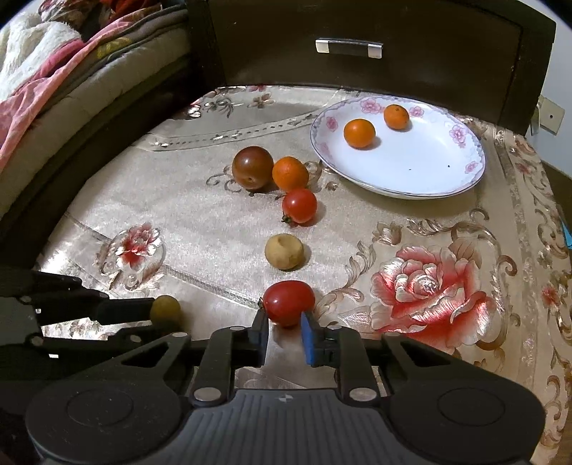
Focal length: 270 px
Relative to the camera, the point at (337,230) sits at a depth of 21.5 centimetres.
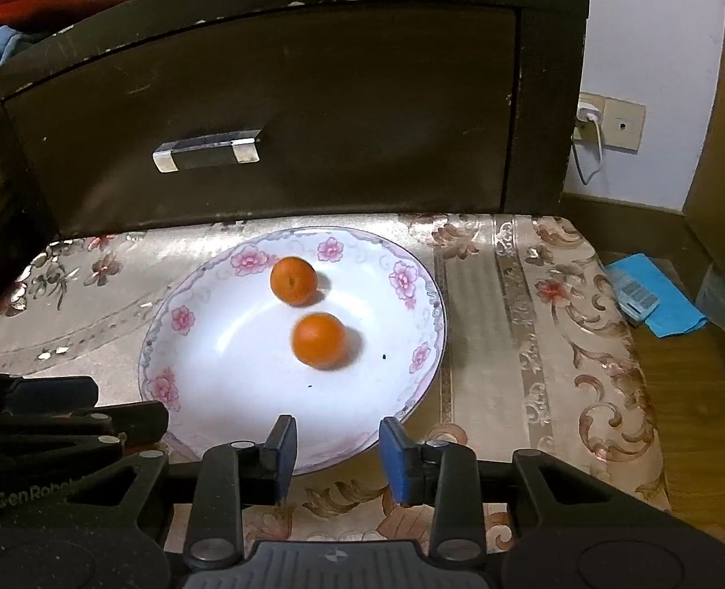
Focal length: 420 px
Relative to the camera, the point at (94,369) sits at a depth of 26.3 centimetres.
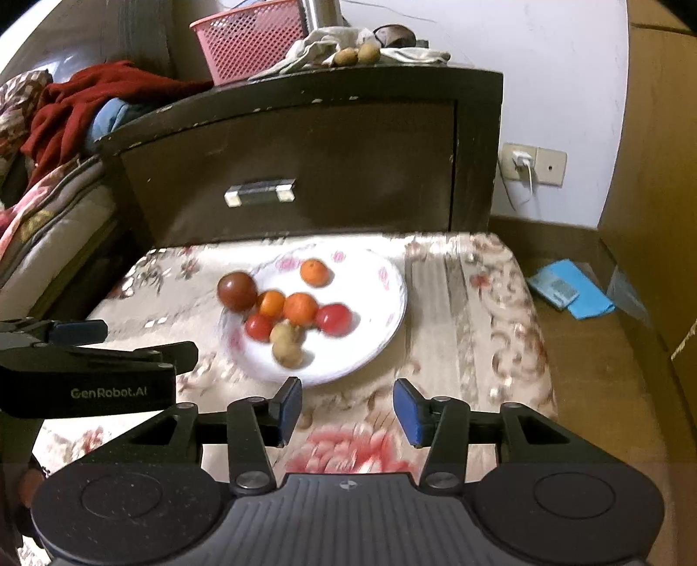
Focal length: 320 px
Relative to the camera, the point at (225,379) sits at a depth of 29.1 centimetres.
